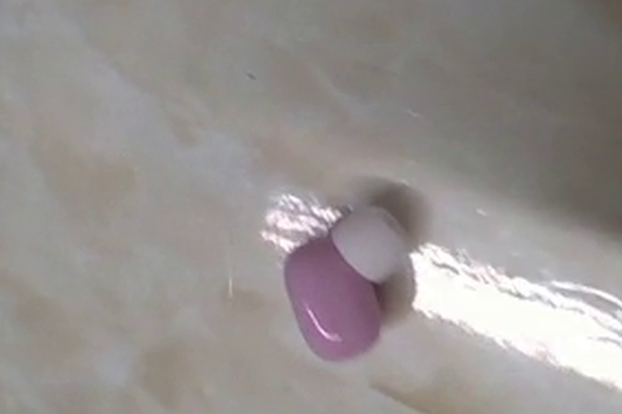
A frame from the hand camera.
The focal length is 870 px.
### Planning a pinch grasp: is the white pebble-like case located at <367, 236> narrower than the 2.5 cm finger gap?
yes

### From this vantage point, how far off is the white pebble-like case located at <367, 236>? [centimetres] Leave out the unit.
14.3

